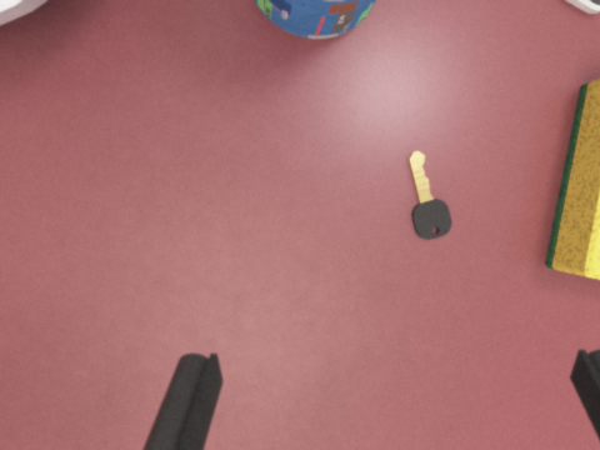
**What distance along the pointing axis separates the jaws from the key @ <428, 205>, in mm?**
133

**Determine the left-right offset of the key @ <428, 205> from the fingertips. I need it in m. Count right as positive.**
+0.027

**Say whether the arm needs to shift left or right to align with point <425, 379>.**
right

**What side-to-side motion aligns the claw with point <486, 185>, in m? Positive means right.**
+0.060

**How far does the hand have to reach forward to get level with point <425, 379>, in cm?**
9.1

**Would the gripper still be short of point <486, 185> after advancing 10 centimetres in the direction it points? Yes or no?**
Yes.

